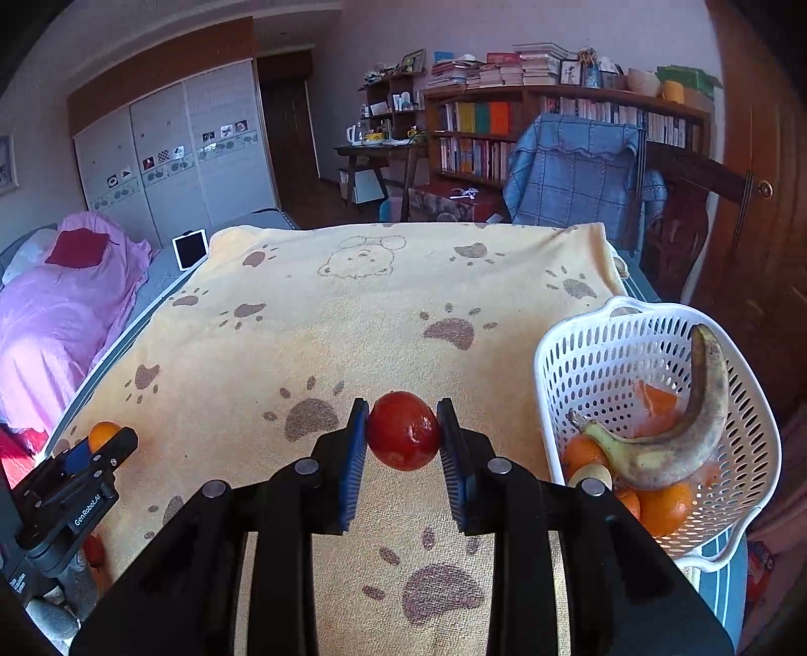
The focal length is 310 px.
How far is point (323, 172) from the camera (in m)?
4.728
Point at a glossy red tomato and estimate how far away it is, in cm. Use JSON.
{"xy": [402, 427], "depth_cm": 10.7}
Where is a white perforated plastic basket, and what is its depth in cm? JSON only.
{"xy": [589, 358], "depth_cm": 19.5}
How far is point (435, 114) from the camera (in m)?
1.627
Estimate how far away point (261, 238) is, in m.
0.501
